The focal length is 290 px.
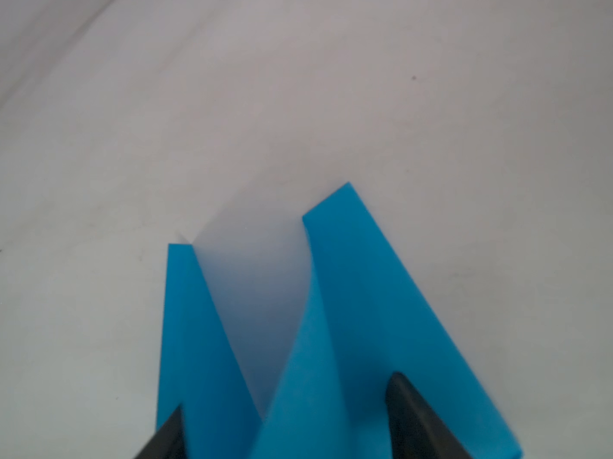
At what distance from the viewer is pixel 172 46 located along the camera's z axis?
10.6 centimetres

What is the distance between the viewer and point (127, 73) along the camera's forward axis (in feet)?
0.35

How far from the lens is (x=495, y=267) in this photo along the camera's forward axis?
96 mm

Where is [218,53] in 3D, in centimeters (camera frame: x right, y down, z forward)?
(-3.2, -6.0, 10.4)

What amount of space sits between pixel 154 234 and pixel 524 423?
0.14 m

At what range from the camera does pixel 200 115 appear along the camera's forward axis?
0.10 meters

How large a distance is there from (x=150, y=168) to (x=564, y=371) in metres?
0.16

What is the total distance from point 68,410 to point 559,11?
0.22 meters

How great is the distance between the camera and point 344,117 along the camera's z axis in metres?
0.10

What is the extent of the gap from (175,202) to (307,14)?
0.08 meters

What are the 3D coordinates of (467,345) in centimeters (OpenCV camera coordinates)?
(5.3, 3.6, 9.7)

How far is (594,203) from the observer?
9.2 cm

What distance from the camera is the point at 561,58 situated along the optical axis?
0.09m

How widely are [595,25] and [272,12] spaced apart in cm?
10.4

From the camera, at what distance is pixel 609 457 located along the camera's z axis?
94 mm

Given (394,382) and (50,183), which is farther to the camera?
(50,183)

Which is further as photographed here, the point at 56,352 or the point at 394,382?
the point at 56,352

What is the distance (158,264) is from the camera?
10.8 cm

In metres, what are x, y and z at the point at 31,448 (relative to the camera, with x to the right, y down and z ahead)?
(-0.111, 0.083, 0.115)
